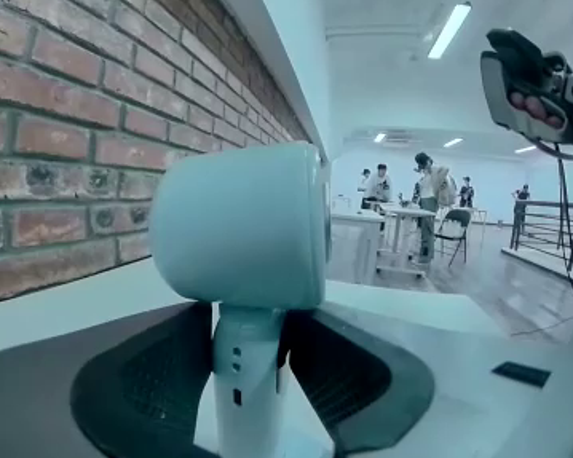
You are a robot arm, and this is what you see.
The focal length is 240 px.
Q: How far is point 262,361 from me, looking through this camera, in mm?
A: I'd say 88mm.
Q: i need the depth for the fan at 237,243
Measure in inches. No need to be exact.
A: Maybe 3in.
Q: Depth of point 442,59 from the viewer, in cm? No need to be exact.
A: I'd say 278cm.
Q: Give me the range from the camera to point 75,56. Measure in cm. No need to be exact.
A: Around 20cm.
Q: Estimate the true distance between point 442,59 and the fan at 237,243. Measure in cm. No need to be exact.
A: Roughly 432cm in a straight line.
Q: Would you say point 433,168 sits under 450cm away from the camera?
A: yes
